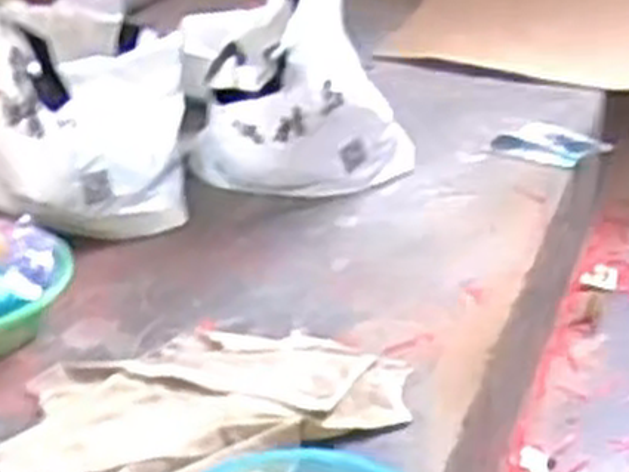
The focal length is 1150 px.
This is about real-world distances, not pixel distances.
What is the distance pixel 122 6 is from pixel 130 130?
0.767 meters

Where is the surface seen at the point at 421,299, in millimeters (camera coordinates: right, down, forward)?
(120, 72, 1301)

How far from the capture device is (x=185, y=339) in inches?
48.84

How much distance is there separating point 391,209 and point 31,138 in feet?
1.521

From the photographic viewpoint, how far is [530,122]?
1.744 meters

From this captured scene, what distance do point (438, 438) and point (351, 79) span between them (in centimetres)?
57.7

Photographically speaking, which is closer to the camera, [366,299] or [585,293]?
[366,299]

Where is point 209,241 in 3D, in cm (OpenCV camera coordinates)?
(-13.0, 0.7, 142.3)

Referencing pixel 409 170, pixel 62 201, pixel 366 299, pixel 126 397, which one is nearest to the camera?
pixel 126 397

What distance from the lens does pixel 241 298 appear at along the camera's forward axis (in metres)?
1.301

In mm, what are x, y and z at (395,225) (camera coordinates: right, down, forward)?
(102, -13, 1449)

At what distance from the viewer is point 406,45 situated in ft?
6.459

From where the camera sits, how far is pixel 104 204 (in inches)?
56.75

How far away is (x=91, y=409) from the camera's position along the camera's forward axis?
44.43 inches

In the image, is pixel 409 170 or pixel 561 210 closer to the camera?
pixel 561 210

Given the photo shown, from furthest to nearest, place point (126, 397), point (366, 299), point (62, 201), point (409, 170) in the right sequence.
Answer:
point (409, 170) > point (62, 201) > point (366, 299) > point (126, 397)

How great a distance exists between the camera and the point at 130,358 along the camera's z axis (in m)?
1.206

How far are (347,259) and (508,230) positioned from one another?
211 millimetres

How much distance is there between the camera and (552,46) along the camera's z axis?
7.093ft

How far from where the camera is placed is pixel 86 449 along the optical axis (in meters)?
1.074

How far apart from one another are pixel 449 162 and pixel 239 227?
14.23 inches

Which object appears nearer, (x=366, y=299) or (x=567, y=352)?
(x=366, y=299)

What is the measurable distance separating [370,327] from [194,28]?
601mm
